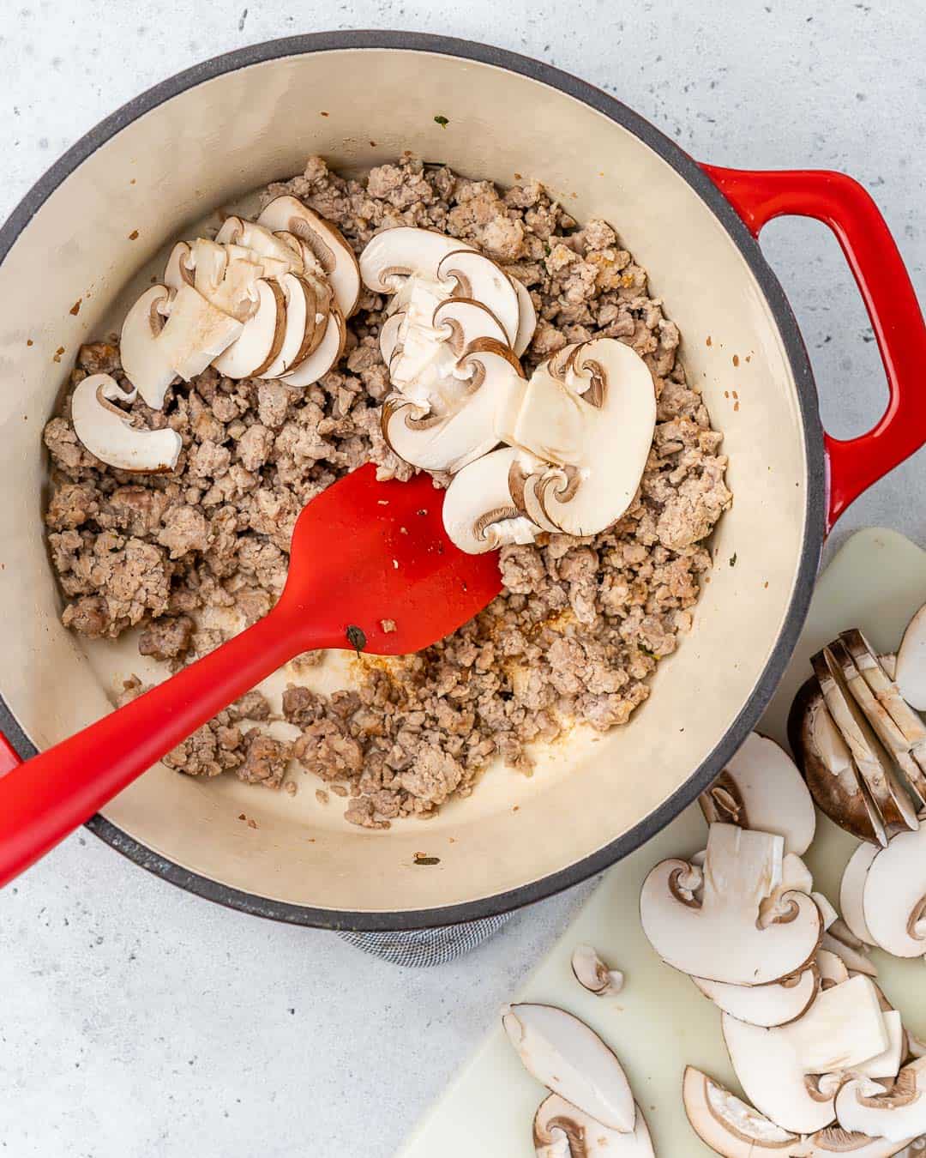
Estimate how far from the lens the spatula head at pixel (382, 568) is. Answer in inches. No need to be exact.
It's about 21 inches away.

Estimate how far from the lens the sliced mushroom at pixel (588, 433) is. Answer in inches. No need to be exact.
It's about 20 inches away.

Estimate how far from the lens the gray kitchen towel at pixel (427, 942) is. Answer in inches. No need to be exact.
It's about 23 inches away.

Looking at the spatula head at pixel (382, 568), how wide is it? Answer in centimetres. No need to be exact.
7 centimetres, roughly.

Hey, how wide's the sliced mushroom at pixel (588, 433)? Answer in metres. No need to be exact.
My estimate is 0.04 metres.

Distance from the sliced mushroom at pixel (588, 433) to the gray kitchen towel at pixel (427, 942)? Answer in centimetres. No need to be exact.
I'd say 19 centimetres.

